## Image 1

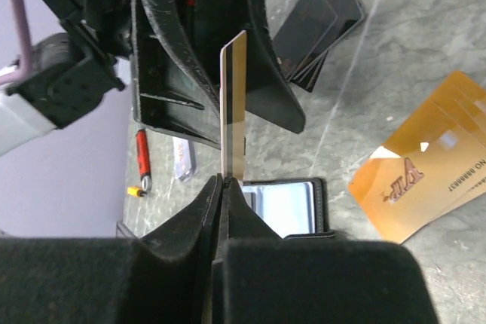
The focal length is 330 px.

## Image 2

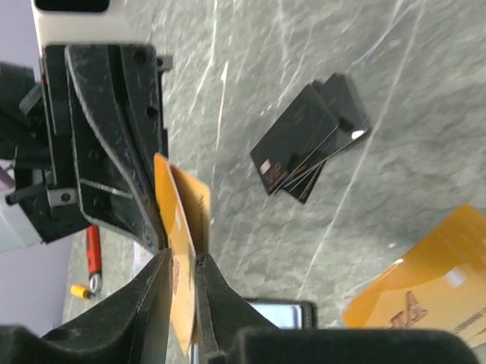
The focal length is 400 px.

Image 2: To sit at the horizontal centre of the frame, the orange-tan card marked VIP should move right.
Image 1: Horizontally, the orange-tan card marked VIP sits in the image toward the right.
